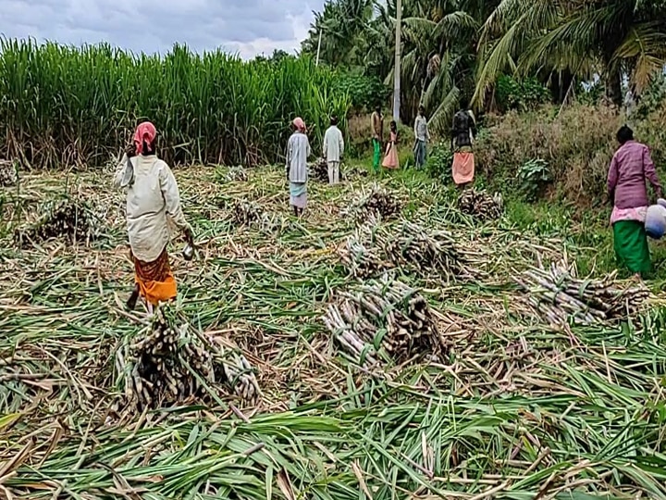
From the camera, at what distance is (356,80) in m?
19.8

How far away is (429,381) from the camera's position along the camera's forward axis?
10.4 ft

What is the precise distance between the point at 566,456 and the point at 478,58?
1452 centimetres

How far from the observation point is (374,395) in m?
3.08

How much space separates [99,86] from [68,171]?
66.7 inches

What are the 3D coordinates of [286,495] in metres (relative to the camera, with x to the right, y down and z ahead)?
(-0.17, 0.89, 2.33)

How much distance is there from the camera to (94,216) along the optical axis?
20.4 ft

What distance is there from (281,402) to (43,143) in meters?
9.34

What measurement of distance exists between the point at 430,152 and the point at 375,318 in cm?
965

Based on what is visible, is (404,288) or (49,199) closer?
(404,288)

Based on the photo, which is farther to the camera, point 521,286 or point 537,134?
point 537,134

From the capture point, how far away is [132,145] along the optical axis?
3857mm

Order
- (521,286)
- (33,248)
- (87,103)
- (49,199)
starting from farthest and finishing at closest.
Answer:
(87,103)
(49,199)
(33,248)
(521,286)

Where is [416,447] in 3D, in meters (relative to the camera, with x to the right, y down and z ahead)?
(0.33, 0.78, 2.56)

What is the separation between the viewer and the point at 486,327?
3.91m

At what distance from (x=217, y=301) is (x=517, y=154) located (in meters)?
6.24

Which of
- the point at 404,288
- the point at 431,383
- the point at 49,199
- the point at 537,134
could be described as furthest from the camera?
the point at 537,134

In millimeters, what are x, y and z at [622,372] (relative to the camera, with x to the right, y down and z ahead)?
(1467, 622, 3273)

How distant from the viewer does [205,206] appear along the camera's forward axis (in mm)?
7754

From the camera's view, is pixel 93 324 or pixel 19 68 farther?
pixel 19 68

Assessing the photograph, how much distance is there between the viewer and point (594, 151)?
26.4 ft

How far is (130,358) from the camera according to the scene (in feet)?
10.1

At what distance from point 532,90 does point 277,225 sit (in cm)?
1122
